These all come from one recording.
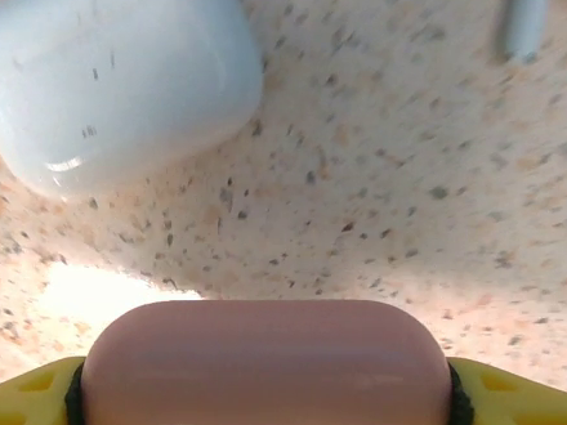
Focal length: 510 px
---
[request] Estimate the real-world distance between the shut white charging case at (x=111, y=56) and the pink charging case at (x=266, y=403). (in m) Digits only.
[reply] 0.068
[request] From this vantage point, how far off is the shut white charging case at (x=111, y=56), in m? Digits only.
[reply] 0.094
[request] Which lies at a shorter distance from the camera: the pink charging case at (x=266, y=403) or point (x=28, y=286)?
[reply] pink charging case at (x=266, y=403)
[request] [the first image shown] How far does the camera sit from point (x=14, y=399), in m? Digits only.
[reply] 0.073
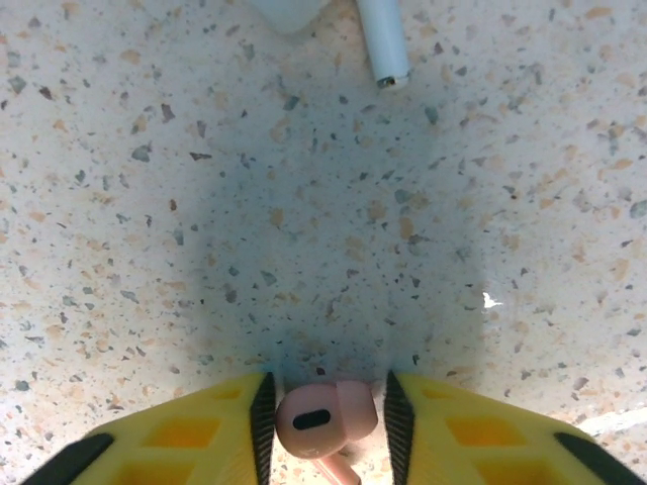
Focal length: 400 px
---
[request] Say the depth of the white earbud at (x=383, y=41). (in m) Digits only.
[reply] 0.065
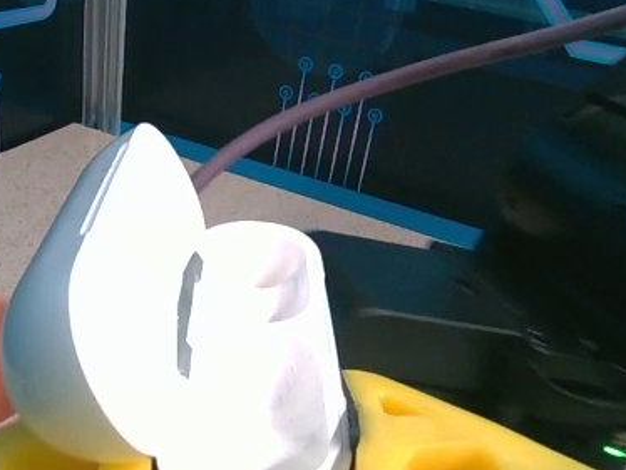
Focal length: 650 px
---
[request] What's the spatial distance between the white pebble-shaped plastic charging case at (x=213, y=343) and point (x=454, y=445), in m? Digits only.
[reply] 0.030
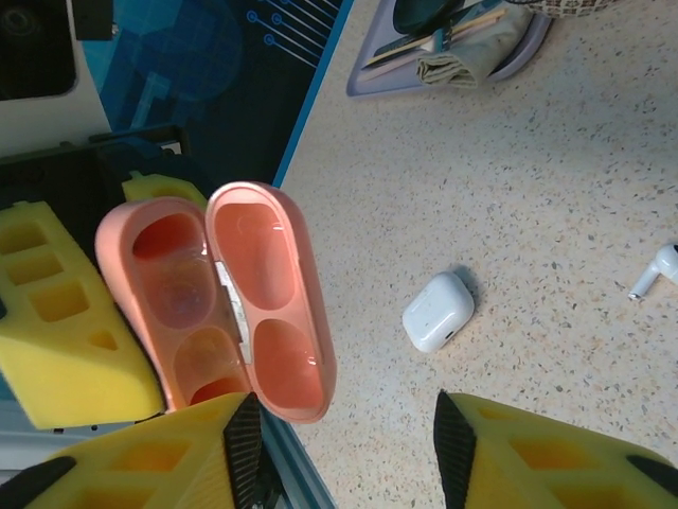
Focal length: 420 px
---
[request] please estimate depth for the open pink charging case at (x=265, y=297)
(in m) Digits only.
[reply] 0.096
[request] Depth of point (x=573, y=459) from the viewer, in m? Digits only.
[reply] 0.064
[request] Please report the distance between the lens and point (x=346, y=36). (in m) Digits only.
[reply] 0.659
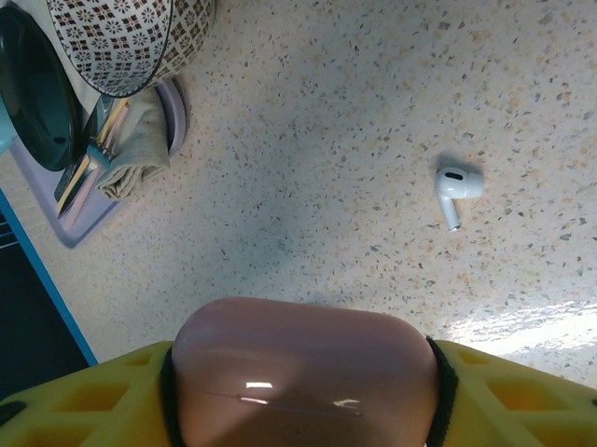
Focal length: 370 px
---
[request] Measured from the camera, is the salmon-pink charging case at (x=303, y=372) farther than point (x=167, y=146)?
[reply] No
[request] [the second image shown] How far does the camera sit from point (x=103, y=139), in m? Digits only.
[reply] 0.078
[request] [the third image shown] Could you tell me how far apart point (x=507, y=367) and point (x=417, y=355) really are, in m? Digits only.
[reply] 0.026
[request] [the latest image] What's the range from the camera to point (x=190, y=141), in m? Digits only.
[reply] 0.286
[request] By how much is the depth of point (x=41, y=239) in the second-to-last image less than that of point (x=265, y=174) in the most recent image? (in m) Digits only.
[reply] 0.151
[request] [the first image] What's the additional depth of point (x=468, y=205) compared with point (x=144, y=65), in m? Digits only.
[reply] 0.029
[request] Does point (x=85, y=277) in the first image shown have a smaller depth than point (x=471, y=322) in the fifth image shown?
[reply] Yes
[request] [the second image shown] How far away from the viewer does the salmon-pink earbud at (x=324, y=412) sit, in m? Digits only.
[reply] 0.082
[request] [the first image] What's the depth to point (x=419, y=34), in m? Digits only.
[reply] 0.113
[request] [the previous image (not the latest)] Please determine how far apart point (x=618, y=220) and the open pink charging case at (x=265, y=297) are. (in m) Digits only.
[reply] 0.226
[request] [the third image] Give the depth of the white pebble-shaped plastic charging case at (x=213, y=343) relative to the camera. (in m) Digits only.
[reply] 0.082
